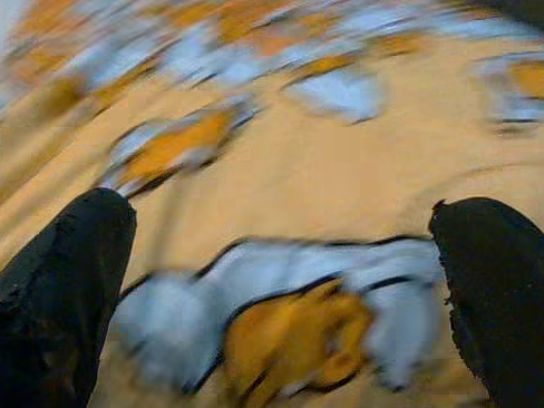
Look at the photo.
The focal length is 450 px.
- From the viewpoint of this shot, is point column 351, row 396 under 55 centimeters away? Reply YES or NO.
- YES
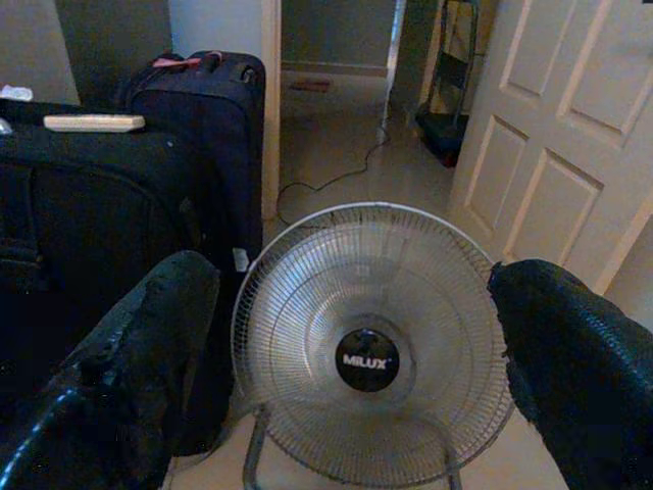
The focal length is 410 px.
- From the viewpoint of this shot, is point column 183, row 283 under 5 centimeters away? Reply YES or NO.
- NO
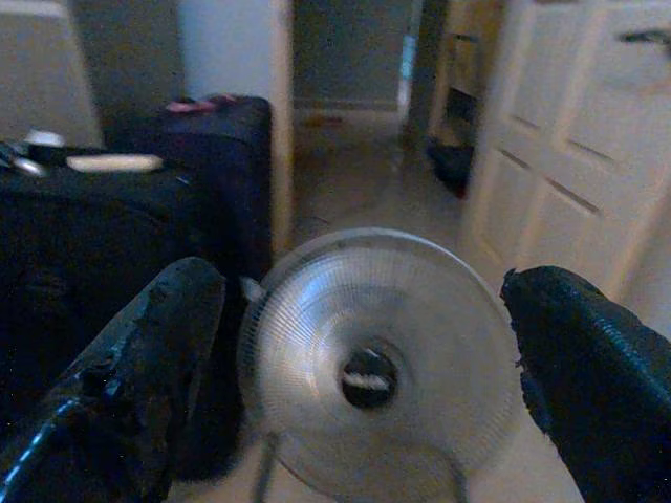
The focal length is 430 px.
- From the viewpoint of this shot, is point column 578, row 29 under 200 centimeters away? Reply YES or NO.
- YES
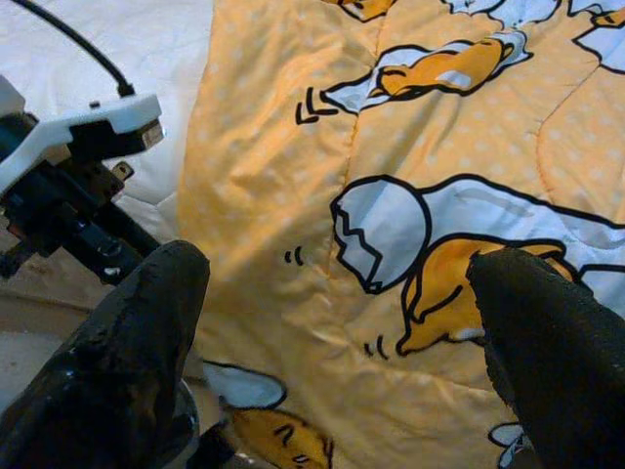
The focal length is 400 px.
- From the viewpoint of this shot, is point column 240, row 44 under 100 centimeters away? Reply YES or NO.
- YES
